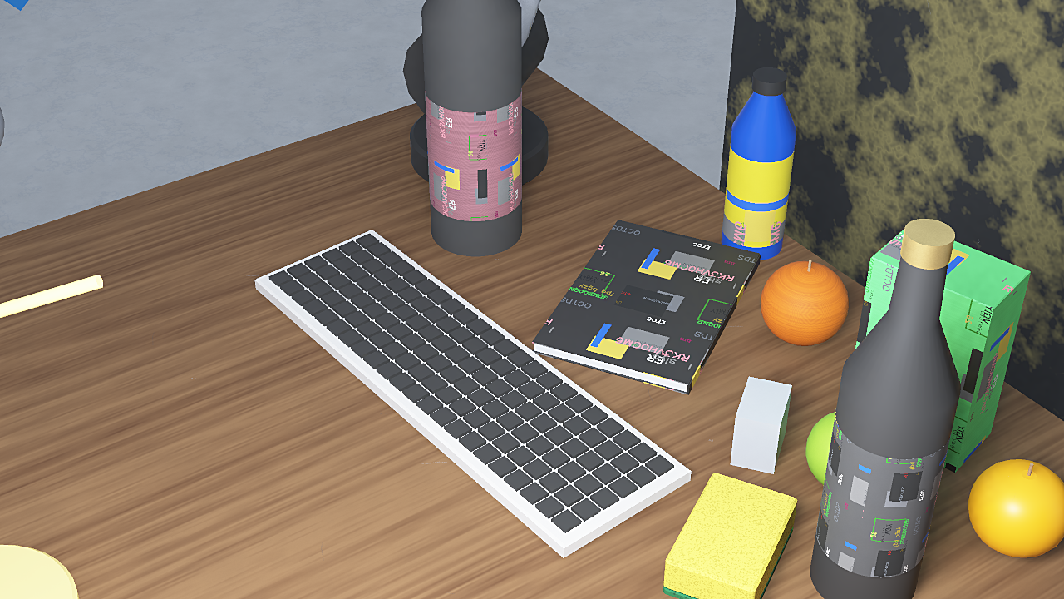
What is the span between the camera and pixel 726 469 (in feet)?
3.836

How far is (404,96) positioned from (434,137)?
2.070 metres

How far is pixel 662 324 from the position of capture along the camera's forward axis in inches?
51.22

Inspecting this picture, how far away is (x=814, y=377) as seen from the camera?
4.139 feet

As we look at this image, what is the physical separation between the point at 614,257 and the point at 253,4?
261.2 cm

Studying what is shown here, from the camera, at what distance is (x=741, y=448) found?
1.161 m

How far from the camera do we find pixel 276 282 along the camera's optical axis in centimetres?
134.1

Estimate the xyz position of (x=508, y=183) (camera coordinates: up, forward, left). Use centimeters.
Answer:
(10.7, 137.2, 2.2)

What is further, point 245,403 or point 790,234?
point 790,234

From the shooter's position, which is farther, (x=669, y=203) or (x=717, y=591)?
(x=669, y=203)

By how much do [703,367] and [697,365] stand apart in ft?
0.059

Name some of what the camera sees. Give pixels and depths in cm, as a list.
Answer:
- block (761, 425): 114.1 cm
- keyboard (475, 391): 121.9 cm

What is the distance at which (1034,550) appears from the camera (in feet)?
3.492

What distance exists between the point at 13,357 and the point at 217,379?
18.3 centimetres

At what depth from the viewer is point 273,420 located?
121.5 centimetres

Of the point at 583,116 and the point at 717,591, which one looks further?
the point at 583,116

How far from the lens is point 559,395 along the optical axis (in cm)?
121.5

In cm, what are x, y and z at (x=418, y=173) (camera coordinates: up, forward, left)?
(12.9, 151.4, 11.6)
